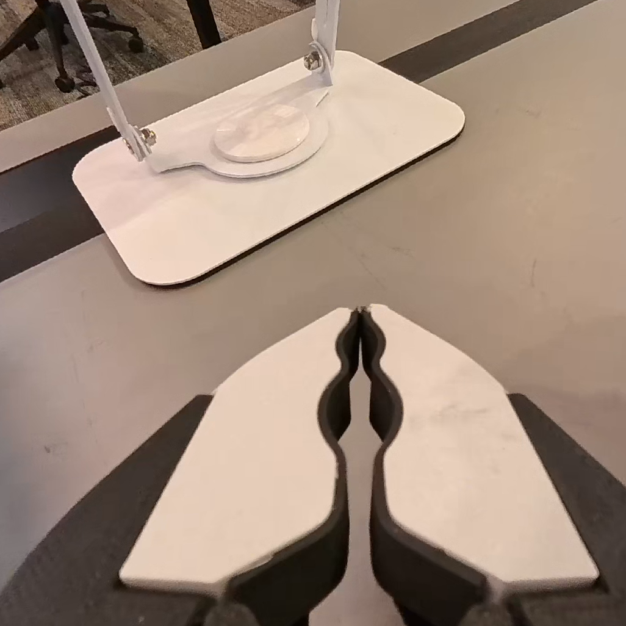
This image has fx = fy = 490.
i need the depth for point column 530, row 338
Give it in m.

Estimated at 0.204 m.

How far away does the grey worktop at pixel column 601, row 147 sit from the point where this was shot? Give it in m.

0.278 m or so.

How far is point column 330, row 349 from where the picture was taken? Give it in m.

Roughly 0.107 m from the viewpoint.

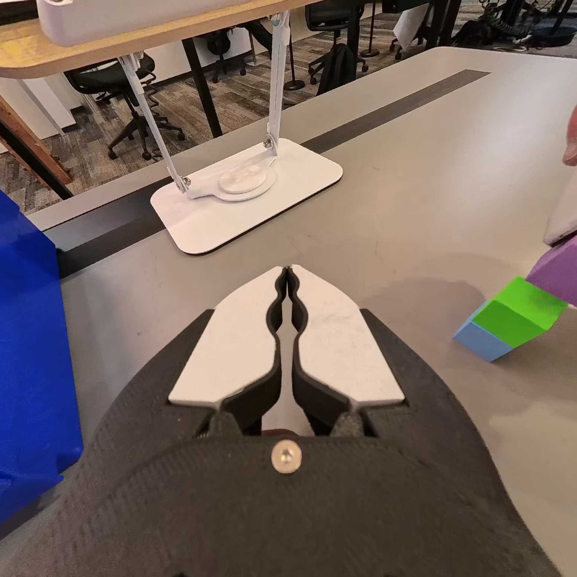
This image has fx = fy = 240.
i need the depth for point column 569, row 91
Give it in m.

Estimated at 0.364 m.

How far away does the green cube at pixel column 518, row 312 sit from the point where this was shot? Give it in m.

0.128 m or so.

How far is point column 20, row 245 from where the picture was taken? Give it in m.

Roughly 0.221 m from the viewpoint.

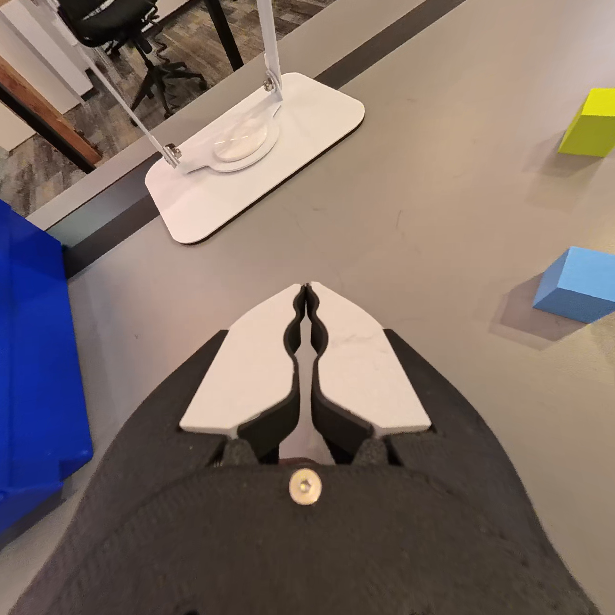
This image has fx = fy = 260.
i need the depth for the blue bin at pixel column 30, row 349
Give it in m.

Estimated at 0.184 m.

How far away does the yellow cube at pixel column 589, row 129 sit from the point where this was shot? Give it in m.

0.161 m or so.

How far is the blue cube at pixel column 579, row 286 from where the picture was taken? Give it in m.

Roughly 0.120 m from the viewpoint.

